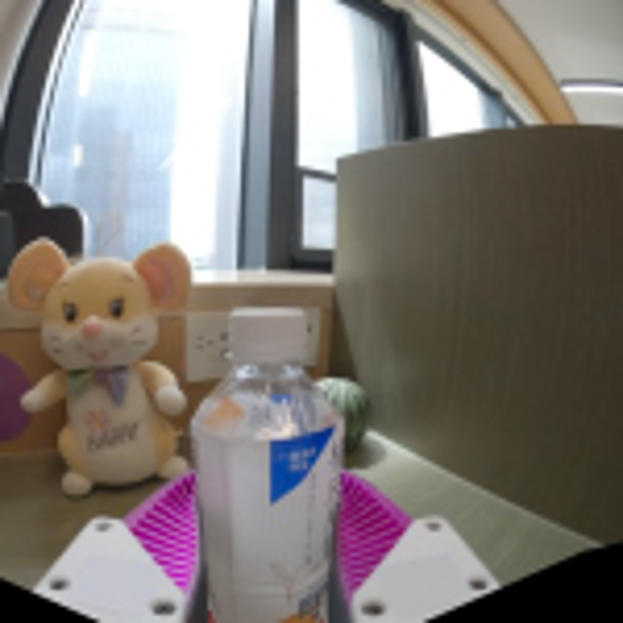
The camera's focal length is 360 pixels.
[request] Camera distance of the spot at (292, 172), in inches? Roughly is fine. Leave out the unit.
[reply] 43
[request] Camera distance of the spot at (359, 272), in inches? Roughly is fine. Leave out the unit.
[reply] 20
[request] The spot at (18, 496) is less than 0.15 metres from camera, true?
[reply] no
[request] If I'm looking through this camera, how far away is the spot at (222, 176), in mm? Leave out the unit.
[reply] 1085
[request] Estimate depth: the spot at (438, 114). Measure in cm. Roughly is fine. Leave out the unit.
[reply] 158
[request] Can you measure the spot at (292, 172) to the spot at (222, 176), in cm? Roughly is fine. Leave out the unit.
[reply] 23
